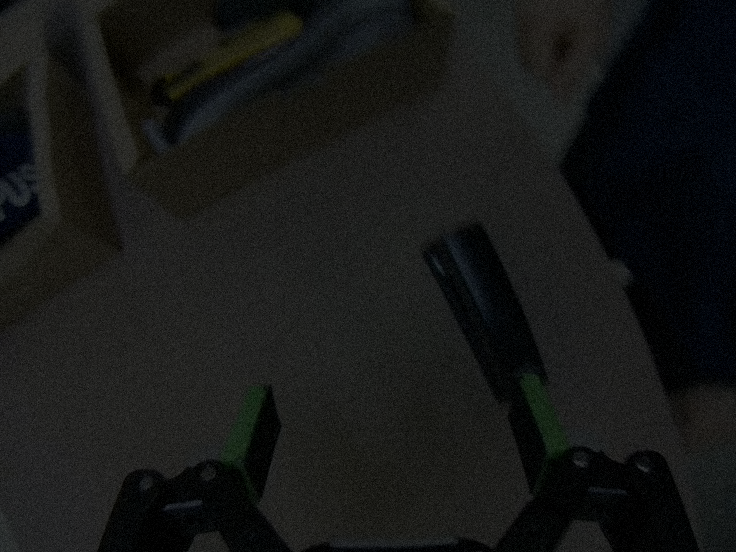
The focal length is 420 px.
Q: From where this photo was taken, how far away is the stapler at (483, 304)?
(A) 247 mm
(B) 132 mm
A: A
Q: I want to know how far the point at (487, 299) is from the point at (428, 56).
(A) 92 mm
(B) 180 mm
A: B
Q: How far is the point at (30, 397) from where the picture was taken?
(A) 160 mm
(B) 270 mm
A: B
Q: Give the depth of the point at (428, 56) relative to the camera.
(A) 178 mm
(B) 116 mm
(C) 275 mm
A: C
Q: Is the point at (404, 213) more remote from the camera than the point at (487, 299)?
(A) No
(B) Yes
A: B
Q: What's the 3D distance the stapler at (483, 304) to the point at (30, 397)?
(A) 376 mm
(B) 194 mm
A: A
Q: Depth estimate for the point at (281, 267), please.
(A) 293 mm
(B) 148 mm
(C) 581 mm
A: A
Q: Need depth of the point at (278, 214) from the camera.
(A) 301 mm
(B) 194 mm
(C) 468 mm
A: A
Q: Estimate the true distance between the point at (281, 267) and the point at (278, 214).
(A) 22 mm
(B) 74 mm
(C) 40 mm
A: C
